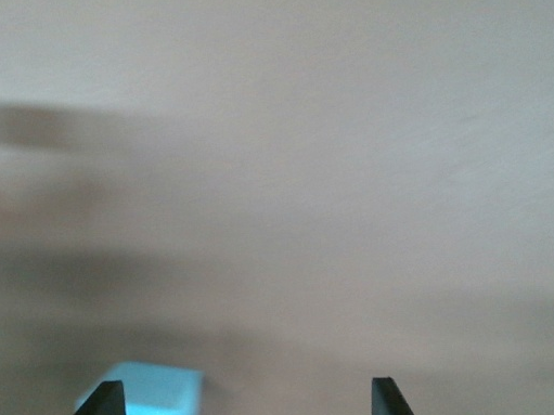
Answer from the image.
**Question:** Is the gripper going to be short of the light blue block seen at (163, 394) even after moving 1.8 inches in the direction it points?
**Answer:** yes

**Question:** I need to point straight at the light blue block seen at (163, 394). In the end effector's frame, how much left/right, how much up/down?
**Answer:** left by 2.5 inches, down by 2.3 inches

